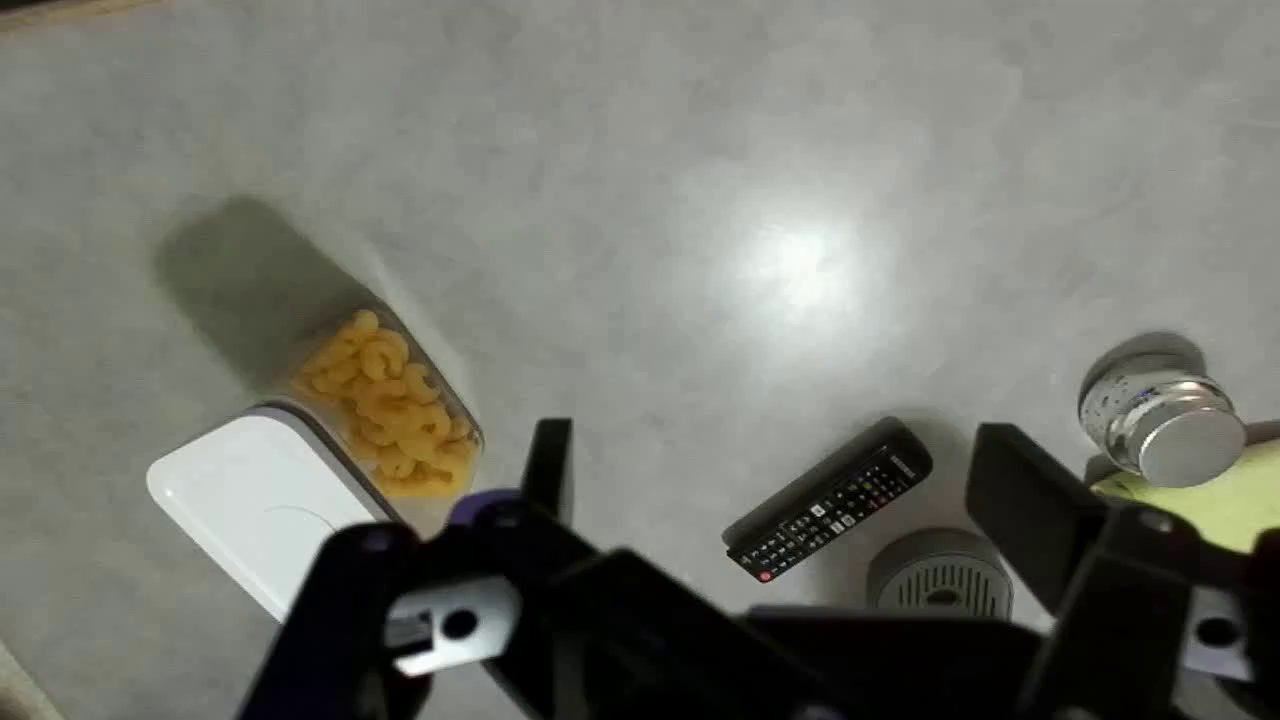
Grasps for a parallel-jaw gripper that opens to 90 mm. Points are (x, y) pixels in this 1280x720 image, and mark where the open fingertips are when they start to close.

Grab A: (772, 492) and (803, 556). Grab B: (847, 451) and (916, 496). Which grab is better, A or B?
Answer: A

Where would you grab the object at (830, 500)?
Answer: [[787, 470], [861, 527]]

